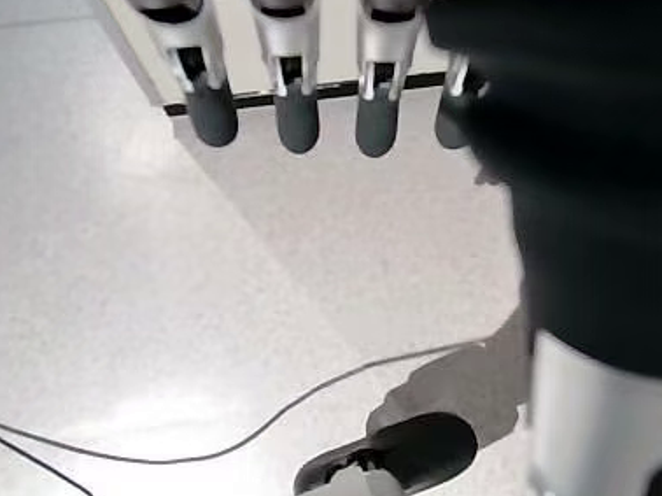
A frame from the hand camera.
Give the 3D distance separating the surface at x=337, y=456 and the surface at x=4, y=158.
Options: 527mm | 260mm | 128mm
527mm
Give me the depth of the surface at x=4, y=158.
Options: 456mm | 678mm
678mm
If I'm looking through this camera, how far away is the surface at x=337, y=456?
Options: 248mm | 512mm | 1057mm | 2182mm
512mm
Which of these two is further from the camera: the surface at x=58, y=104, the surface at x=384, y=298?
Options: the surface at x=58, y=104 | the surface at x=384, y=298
the surface at x=58, y=104
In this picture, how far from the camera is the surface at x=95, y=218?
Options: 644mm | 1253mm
644mm
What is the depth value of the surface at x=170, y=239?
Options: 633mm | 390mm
633mm
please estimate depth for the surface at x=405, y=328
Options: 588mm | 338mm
588mm
